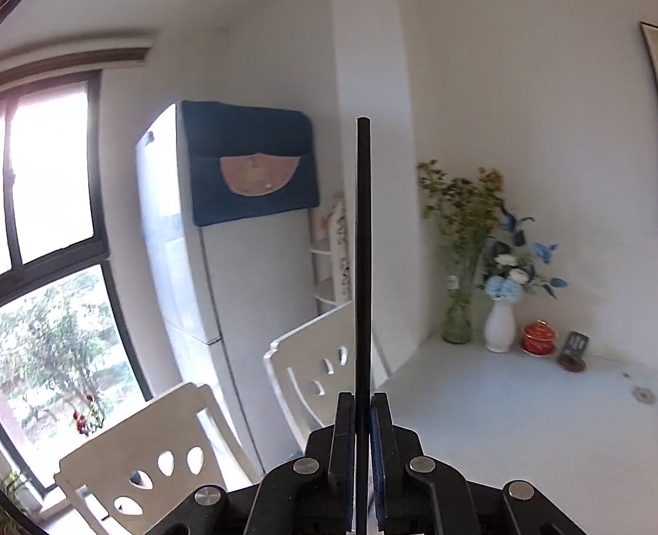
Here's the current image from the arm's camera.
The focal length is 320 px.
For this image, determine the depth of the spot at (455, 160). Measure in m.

0.859 m

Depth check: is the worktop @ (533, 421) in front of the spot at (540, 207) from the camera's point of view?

yep

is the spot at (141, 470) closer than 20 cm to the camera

nope

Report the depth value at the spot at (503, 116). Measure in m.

0.737 m

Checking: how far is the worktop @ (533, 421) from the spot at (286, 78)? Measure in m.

1.514 m

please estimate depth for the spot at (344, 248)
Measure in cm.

99.9 cm

